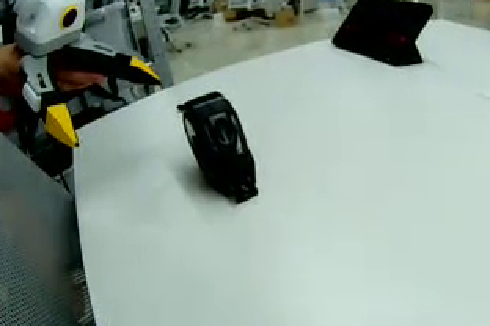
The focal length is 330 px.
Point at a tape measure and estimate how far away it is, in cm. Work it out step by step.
Pixel: (219, 141)
Edges: (201, 95), (240, 201)
Size in pixels = √((240 − 201)² + (201 − 95)²) = 113 px
Physical size ≈ 10.7 cm
Depth = focal length × physical size ÷ size in pixels = 330 × 10.7 ÷ 113 = 31.2 cm
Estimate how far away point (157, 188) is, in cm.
33.9
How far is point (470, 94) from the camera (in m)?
0.454
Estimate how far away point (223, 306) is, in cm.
21.9
